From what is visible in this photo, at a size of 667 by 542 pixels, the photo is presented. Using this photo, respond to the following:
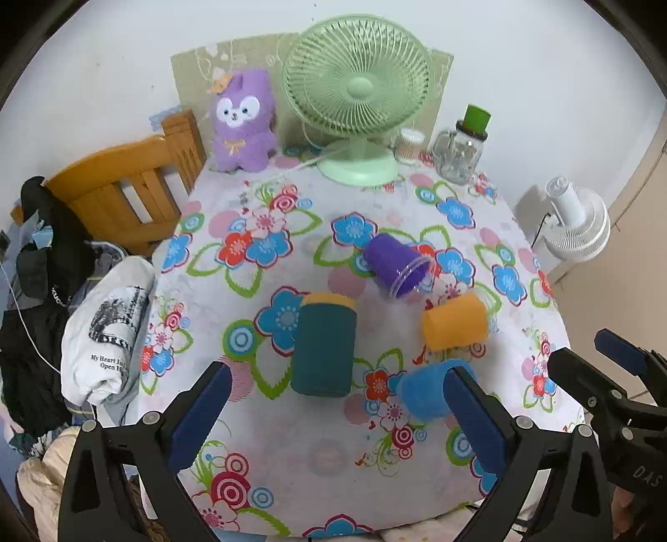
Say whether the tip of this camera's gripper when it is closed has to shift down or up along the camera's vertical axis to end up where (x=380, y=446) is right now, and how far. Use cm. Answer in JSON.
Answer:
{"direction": "down", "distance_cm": 14.7}

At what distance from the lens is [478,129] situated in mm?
388

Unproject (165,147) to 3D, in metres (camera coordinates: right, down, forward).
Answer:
(-0.397, -0.332, 0.430)

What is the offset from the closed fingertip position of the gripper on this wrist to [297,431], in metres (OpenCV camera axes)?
(-0.044, 0.128, 0.131)

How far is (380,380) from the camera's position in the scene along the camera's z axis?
0.973 feet

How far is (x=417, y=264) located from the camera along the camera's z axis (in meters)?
0.294

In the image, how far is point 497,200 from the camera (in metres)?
0.499

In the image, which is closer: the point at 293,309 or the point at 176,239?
the point at 293,309

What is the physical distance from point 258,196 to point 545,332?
582 millimetres

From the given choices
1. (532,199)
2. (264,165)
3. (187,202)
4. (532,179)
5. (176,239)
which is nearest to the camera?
(176,239)

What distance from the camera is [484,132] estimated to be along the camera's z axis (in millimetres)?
397

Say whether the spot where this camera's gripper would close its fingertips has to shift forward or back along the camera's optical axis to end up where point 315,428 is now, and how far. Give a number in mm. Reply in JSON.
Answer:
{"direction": "forward", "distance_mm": 133}

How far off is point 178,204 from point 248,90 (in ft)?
1.377

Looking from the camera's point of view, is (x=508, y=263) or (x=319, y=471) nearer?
(x=319, y=471)

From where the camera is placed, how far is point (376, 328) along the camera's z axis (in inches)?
13.01

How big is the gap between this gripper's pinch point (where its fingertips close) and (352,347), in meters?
0.155

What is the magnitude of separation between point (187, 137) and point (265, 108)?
197 mm

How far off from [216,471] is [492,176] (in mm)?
956

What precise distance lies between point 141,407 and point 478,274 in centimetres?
55.8

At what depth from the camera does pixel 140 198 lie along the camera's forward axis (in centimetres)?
54.2

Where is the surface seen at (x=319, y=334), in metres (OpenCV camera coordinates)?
(-0.017, 0.047, 0.267)

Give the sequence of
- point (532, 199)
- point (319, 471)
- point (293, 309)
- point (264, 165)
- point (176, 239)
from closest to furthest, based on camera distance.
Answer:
point (319, 471) → point (293, 309) → point (176, 239) → point (264, 165) → point (532, 199)

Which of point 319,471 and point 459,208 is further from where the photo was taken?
point 459,208

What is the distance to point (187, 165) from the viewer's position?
487 mm

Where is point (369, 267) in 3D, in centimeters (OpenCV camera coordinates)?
(5.0, -3.3, 37.6)

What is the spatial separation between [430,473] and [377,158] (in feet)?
1.862

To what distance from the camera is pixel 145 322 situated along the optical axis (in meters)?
0.462
